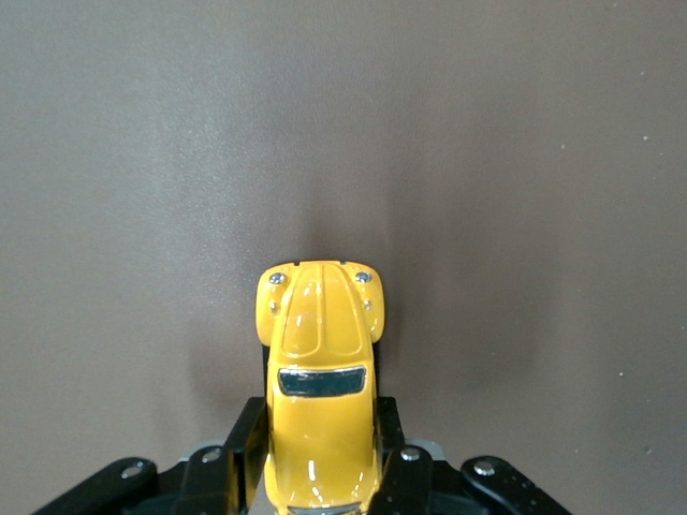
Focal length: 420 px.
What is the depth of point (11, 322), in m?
0.159
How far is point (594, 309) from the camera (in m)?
0.176
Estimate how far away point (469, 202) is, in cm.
16.7
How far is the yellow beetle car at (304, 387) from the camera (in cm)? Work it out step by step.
Physical size ≈ 3.7 cm
Edge pixels: (266, 387), (376, 387)
Apparent size = 376 - 266 = 110 px
Depth = focal length * physical size / apparent size = 420 * 3.7 / 110 = 14.1 cm
